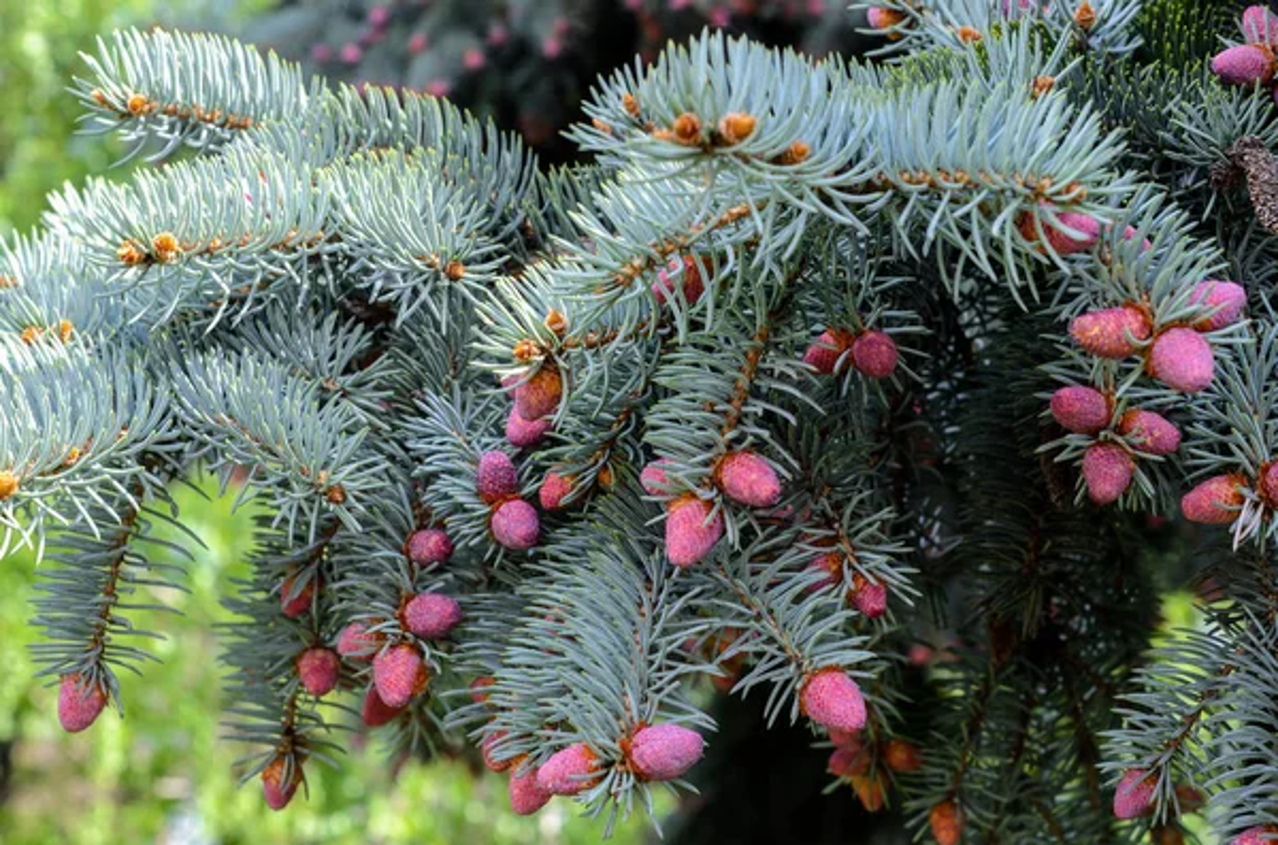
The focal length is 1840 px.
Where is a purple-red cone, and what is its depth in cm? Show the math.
Pixel: (1110, 330)
Edges: (1070, 335), (1151, 328)
Apparent size = √((1151 − 1070)² + (335 − 328)²) = 81 px
Real size ≈ 2.4 cm
Distance = focal length × real size / apparent size = 1840 × 2.4 / 81 = 54.5 cm
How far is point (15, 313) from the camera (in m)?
0.666
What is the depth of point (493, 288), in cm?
68.3
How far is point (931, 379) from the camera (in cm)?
70.8
